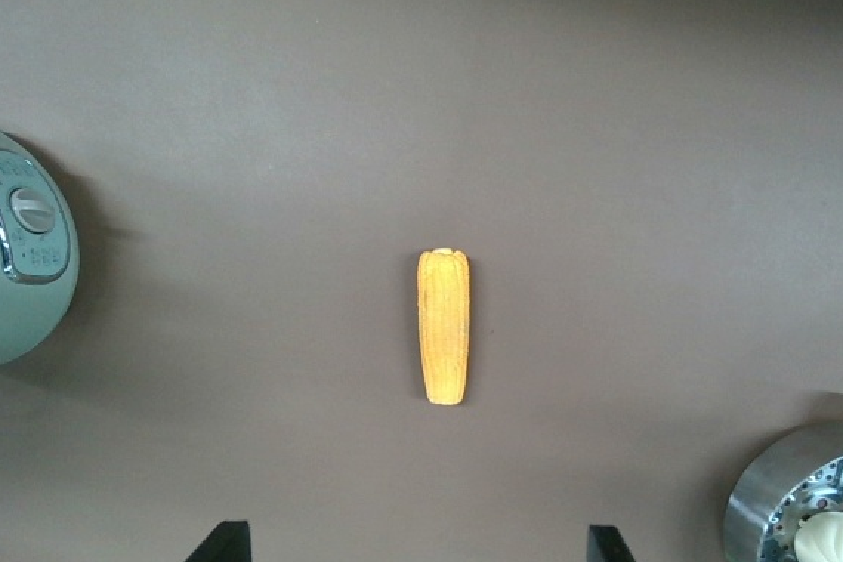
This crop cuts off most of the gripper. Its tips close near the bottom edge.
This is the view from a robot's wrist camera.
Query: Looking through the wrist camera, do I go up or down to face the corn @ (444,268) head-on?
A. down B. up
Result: B. up
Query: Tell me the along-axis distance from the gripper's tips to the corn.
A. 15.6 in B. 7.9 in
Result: A. 15.6 in
